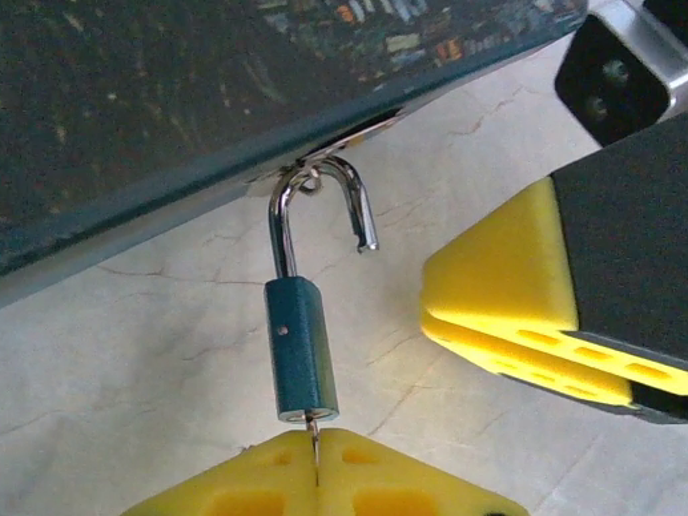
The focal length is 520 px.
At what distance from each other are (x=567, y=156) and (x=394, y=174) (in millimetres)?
121

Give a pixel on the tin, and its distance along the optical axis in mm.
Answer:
(96,61), 60 mm

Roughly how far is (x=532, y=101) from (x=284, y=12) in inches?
8.15

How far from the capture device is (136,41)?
62mm

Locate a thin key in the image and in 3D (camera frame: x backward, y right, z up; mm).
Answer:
(314, 435), at (-86, -5, -29)

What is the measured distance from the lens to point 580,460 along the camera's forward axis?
0.219m

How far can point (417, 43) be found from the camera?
0.088 meters

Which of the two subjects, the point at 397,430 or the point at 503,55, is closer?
the point at 503,55

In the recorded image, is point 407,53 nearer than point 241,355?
Yes

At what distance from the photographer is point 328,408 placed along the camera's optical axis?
90 millimetres

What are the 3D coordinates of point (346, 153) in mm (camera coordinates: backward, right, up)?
(-173, 1, 34)

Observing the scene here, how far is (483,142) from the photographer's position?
0.727 feet

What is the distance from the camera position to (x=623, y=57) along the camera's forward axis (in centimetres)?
16.4

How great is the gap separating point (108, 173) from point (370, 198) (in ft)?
0.401

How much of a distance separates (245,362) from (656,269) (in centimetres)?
9.7

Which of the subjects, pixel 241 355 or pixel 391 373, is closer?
pixel 241 355

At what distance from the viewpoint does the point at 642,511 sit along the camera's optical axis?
239 millimetres

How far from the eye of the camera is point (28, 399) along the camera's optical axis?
0.105 m

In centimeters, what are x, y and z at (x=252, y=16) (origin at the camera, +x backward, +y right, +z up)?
(-7.1, -1.3, 3.3)

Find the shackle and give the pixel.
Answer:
[282,236]
